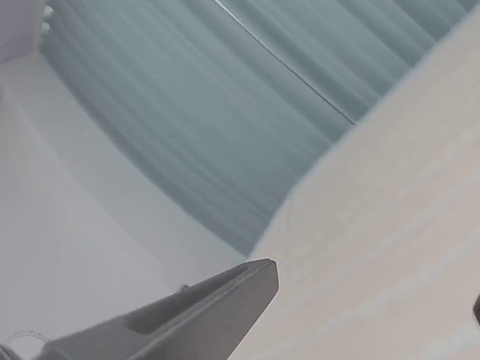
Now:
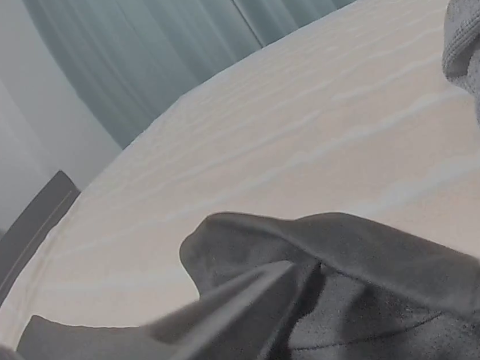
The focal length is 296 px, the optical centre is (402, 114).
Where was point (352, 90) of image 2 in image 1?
out of view
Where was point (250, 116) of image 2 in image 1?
[401, 188]
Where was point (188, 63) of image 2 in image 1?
[285, 158]
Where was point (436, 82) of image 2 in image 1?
out of view
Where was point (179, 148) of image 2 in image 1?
[328, 238]
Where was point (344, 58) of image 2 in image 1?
[472, 104]
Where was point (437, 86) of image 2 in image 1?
out of view
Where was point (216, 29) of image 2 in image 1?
[303, 120]
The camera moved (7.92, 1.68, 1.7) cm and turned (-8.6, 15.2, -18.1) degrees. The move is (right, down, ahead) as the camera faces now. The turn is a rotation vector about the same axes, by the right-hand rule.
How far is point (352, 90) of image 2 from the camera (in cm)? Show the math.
Same point in image 1: out of view, so can't triangulate
Depth ~ 29.1 cm
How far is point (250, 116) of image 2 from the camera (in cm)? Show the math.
Same point in image 1: (401, 188)
Lens distortion: too large to triangulate
Depth ~ 37.6 cm
